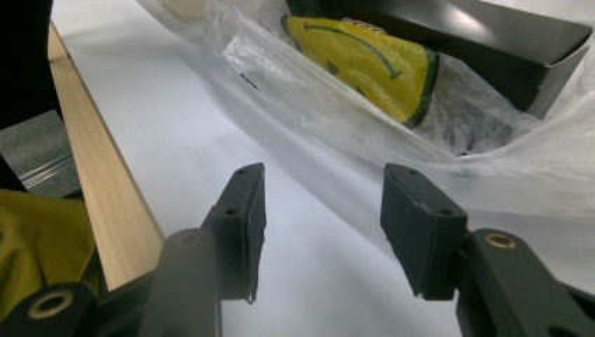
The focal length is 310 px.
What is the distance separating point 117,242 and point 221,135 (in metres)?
0.09

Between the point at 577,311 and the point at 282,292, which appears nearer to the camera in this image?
the point at 577,311

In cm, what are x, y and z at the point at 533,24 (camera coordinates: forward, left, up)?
(15.1, -11.8, 7.2)

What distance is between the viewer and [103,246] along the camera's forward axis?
0.18 m

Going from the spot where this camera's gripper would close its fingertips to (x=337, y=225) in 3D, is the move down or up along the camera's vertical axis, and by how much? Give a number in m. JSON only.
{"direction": "down", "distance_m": 0.023}

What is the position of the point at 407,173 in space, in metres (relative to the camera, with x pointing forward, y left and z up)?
(0.092, -0.033, -0.002)

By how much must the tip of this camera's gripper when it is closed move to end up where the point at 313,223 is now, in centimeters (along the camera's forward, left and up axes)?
(4.8, 0.0, -2.3)

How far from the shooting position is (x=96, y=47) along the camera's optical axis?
1.118 feet

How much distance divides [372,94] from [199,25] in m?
0.25

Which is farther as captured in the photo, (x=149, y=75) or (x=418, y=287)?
(x=149, y=75)

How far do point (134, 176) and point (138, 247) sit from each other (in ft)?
0.17

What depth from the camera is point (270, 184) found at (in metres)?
0.18

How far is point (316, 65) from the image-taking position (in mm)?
201

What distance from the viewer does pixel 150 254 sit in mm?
166

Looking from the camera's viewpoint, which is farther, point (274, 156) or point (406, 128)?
point (274, 156)

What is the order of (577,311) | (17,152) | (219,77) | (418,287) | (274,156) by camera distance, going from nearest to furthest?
(577,311), (418,287), (274,156), (219,77), (17,152)

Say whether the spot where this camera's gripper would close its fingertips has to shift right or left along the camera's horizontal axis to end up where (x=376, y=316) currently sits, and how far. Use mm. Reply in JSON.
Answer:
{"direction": "right", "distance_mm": 25}

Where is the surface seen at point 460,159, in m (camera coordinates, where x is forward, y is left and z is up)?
(0.156, -0.084, 0.004)

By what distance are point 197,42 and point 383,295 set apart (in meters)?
0.30

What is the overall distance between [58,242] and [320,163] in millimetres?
231

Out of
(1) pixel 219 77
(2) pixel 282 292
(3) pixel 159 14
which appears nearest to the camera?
(2) pixel 282 292

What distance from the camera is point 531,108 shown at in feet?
0.48

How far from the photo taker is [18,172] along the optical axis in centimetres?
127.2

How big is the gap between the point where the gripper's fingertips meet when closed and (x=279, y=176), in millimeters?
75

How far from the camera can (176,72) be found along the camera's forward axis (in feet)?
0.93

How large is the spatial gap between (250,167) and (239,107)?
14.3 cm

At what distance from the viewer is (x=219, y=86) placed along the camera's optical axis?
0.26 m
